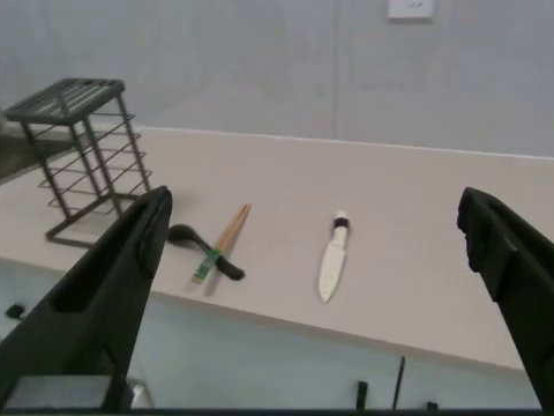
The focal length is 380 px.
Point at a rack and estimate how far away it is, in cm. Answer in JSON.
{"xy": [51, 109], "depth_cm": 49.2}
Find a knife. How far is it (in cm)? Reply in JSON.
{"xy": [335, 253], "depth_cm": 52.3}
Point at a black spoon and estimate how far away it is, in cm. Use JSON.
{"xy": [181, 235], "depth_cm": 55.8}
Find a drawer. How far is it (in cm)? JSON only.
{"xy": [225, 363], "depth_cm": 53.2}
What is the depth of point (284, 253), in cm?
54.2
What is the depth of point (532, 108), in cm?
81.4
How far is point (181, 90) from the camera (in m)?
1.020
